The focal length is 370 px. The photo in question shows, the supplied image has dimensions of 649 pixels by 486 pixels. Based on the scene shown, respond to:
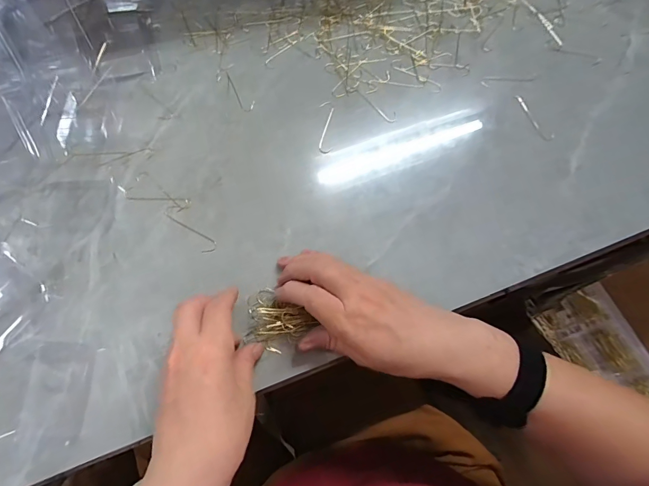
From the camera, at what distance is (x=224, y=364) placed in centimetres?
23.8

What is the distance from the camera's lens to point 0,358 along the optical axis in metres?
0.289

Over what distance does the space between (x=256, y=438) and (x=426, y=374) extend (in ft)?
1.019

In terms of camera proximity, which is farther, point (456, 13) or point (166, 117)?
point (456, 13)

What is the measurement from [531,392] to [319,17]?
1.452ft

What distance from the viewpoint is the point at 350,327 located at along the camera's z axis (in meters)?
0.285

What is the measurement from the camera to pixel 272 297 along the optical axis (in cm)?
32.6

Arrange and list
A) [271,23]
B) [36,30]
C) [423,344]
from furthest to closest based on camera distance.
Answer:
[271,23] → [36,30] → [423,344]

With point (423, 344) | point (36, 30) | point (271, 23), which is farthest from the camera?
point (271, 23)

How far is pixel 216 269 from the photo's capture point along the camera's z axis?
0.335m

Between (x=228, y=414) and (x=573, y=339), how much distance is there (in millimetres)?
721

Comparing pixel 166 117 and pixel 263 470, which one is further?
pixel 263 470

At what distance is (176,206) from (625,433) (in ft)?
1.317

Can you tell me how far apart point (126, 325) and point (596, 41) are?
63.1 cm

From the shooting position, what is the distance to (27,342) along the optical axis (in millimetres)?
296

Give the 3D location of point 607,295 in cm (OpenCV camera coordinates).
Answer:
(51.5, 9.6, 74.7)

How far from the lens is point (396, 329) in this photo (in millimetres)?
290

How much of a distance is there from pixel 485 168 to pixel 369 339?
0.231m

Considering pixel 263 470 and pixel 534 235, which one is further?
pixel 263 470

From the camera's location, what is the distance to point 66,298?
0.313 m

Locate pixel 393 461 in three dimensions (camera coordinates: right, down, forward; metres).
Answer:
(0.070, 0.227, 0.397)

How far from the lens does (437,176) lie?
0.394 m

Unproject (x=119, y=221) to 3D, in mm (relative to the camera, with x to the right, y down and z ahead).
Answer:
(-197, -21, 339)
